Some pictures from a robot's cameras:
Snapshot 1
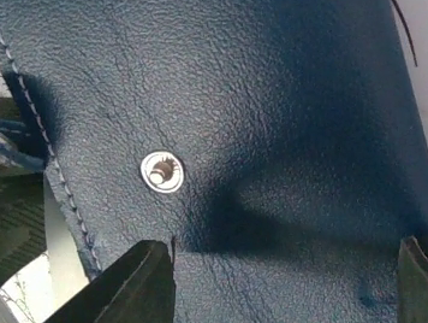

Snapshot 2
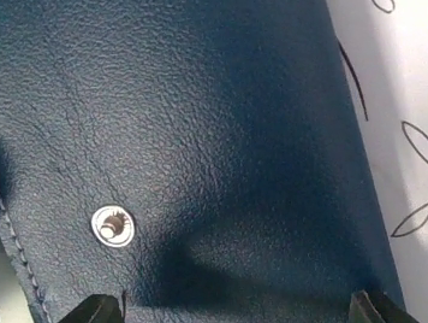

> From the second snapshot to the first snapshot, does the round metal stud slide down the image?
no
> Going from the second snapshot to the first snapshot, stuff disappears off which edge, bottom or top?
top
